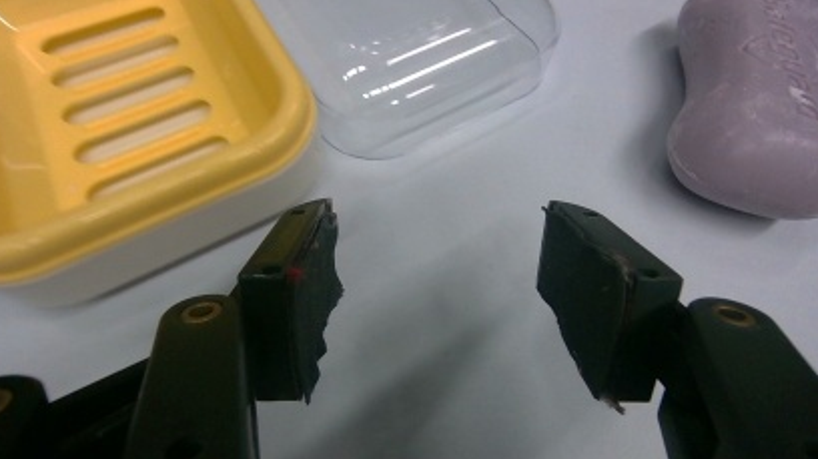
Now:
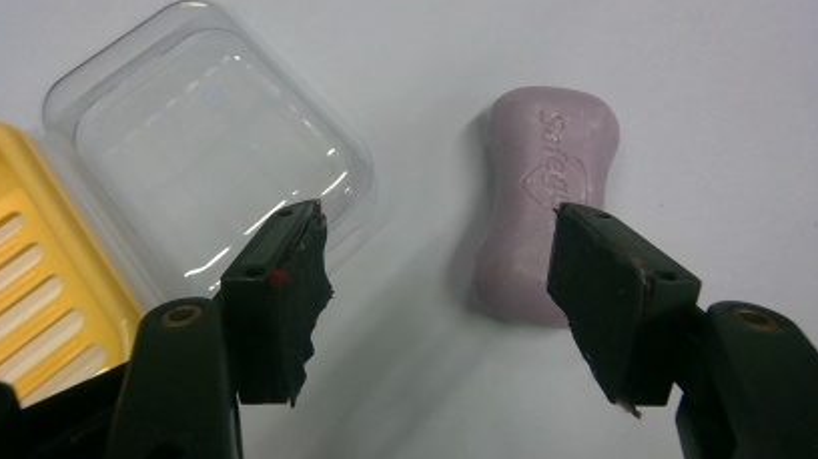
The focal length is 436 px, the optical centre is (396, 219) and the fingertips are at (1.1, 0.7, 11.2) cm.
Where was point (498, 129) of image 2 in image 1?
[702, 11]
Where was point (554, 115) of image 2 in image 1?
out of view
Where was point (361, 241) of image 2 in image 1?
[525, 110]
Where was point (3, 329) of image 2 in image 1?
[106, 106]
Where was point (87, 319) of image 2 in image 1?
[213, 111]
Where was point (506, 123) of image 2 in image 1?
[715, 2]
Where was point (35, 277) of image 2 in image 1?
[162, 64]
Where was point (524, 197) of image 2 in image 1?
[748, 59]
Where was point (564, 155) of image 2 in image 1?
[792, 30]
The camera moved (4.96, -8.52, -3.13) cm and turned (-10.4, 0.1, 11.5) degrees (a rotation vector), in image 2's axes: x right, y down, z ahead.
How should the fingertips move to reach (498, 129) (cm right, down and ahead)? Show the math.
Match in image 1: (702, 11)
Lens distortion: small
Without the rotation = (702, 11) rotated by (10.4, -0.1, -11.5) degrees = (678, -164)
Parallax in y = -164 - 129 = -293 px
Pixels from centre = -164 - 219 = -383 px
Depth = (focal length × move down - pixels from centre × move ahead) / parallax = (436 × (-8.52) - (-383) × (-3.13)) / (-293) = (-3714.72 - 1198.79) / (-293) = -4913.51 / (-293) = 16.8 cm
Right of the camera = (x - centre x) × depth / focal length = (498 - 396) × 16.8 / 436 = 3.9 cm
Down from the camera = (y - centre y) × depth / focal length = (129 - 219) × 16.8 / 436 = -3.5 cm
Offset = (right, down, depth) - fingertips = (3.9, -3.5, 16.8) - (1.1, 0.7, 11.2) = (2.8, -4.2, 5.6) cm
Would the fingertips close on that exact spot? no
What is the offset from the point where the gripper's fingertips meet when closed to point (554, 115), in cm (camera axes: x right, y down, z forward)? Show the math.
Match in image 1: out of view, so can't triangulate
Estimated depth ≈ 15.9 cm
Right of the camera = (x - centre x) × depth / focal length = (554 - 396) × 15.9 / 436 = 5.8 cm
Down from the camera = (y - centre y) × depth / focal length = (115 - 219) × 15.9 / 436 = -3.8 cm
Offset = (right, down, depth) - fingertips = (5.8, -3.8, 15.9) - (1.1, 0.7, 11.2) = (4.7, -4.5, 4.7) cm
Would the fingertips close on that exact spot? no
